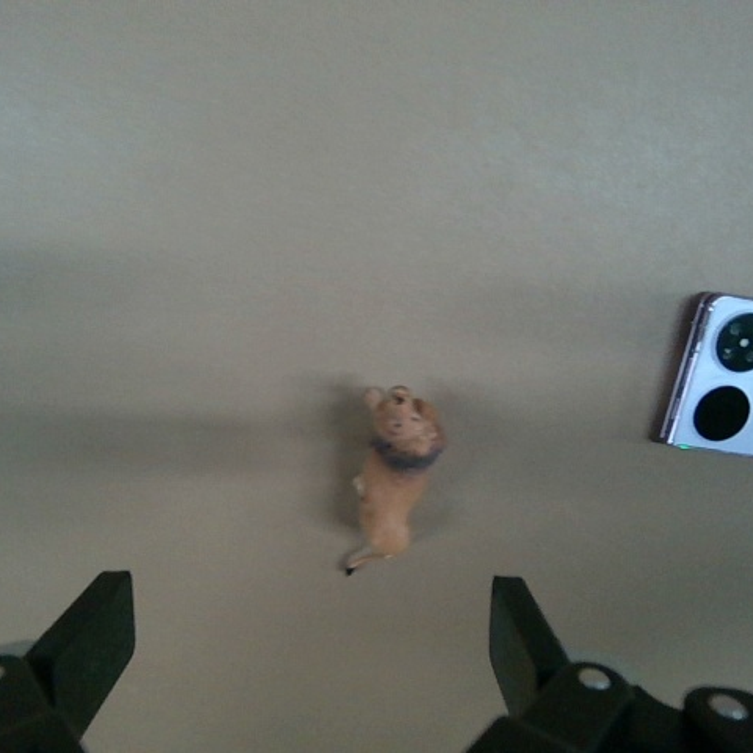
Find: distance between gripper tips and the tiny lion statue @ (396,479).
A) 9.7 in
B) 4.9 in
B
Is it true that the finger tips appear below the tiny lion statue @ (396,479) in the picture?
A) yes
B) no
A
